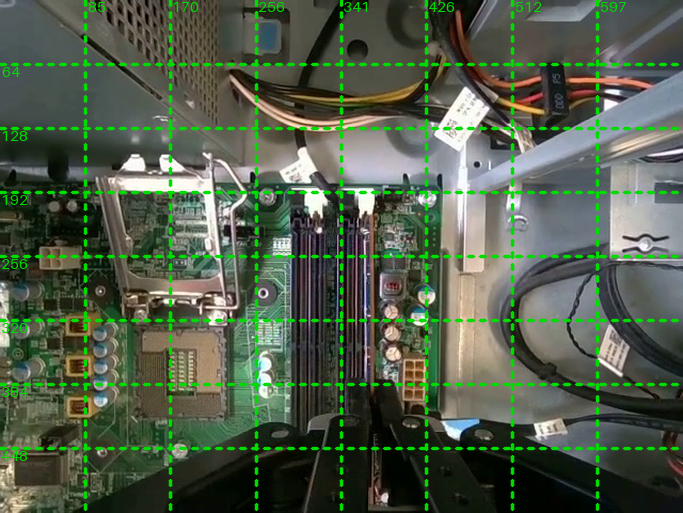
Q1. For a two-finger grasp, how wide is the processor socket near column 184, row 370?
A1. ~4.0 cm

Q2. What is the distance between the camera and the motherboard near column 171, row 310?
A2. ~18.9 cm

